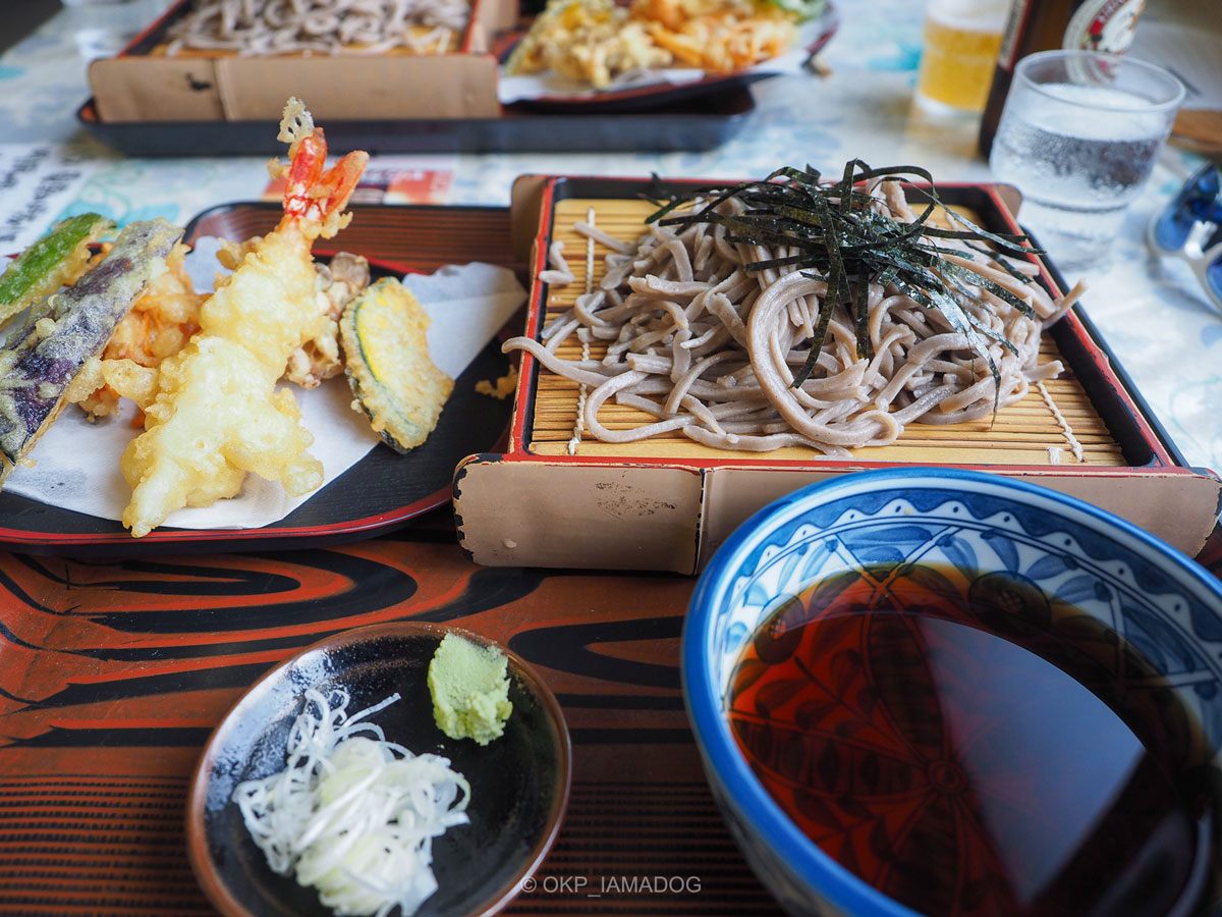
I'm curious how wide the glass of water is. Round it. Answer in a sentence.
=> The glass of water has a width of 7cm.
What length does the bamboo draining mat located at (911,447) have? Round it. Answer in a sentence.
=> Judging from the image, the bamboo draining mat located at (911,447) is about 17cm long.
From where this photo was taken, how far away is the bamboo draining mat located at (911,447)? Round it. Answer in a sentence.
=> The estimated depth of the bamboo draining mat located at (911,447) from the camera is 31cm.
Give me the width of the fried batter piece located at (245,356), please. Round it. Answer in a sentence.
=> Measured across, the fried batter piece located at (245,356) comes to 4cm.
